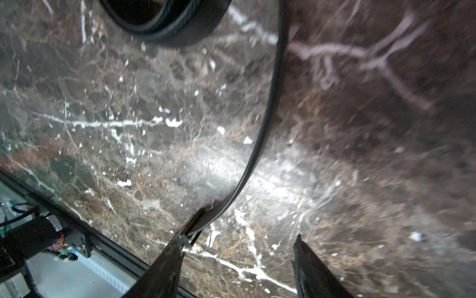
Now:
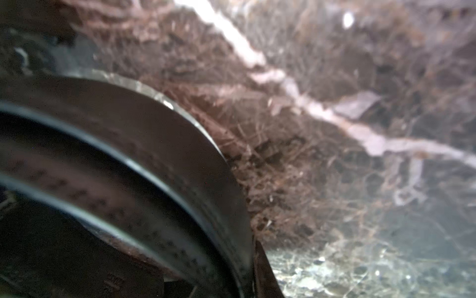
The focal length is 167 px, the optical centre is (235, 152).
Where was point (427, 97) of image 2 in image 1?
[326, 22]
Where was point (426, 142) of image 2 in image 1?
[333, 46]
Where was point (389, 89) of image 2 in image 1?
[308, 21]
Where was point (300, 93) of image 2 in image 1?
[268, 32]
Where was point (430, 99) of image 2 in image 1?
[328, 22]
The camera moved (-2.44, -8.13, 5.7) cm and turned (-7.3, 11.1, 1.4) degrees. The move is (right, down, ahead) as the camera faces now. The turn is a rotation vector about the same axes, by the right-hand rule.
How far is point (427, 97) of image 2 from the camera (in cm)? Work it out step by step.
Same point in image 1: (326, 22)
Lens distortion: small, but non-square pixels can throw off triangulation
Depth by eye ≈ 5.4 cm
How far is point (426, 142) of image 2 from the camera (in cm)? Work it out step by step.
Same point in image 1: (333, 46)
Lens distortion: small, but non-square pixels can throw off triangulation
Depth by eye ≈ 5.9 cm
